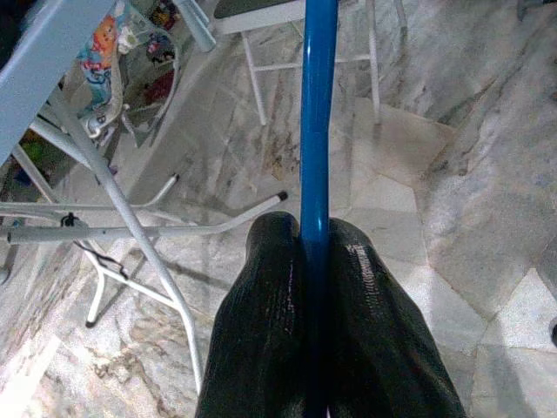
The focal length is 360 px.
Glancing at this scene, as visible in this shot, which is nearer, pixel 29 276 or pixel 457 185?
pixel 457 185

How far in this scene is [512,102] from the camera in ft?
2.91

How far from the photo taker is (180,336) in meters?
0.97

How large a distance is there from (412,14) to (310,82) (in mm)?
1322

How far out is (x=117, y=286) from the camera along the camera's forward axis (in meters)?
1.18

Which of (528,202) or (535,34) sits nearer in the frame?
(528,202)

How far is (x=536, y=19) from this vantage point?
960mm

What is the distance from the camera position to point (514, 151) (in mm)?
833

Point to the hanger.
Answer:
(314, 113)

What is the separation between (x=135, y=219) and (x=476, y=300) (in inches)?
27.95

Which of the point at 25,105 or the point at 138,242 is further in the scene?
the point at 138,242

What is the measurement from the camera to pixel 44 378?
1.13 m

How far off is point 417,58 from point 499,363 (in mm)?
855

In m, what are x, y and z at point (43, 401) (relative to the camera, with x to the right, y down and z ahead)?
(-0.732, 0.598, 1.087)

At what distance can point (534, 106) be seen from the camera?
861 millimetres

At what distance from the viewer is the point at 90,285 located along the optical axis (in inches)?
48.90

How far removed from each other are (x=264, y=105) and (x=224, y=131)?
0.17m

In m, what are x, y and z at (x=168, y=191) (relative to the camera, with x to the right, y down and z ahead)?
(-0.408, -0.060, 1.279)
